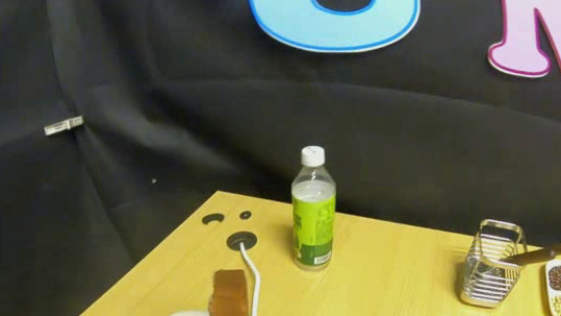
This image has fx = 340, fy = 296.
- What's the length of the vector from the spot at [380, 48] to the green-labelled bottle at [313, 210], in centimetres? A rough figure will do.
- Approx. 34 centimetres
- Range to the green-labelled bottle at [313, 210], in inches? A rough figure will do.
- Approx. 19 inches
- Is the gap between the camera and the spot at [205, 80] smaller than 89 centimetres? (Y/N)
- Y
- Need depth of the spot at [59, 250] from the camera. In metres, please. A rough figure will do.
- Approx. 0.67 metres
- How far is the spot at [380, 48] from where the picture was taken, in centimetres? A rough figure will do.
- Approx. 55 centimetres
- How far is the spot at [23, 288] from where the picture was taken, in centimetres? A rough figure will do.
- Approx. 56 centimetres
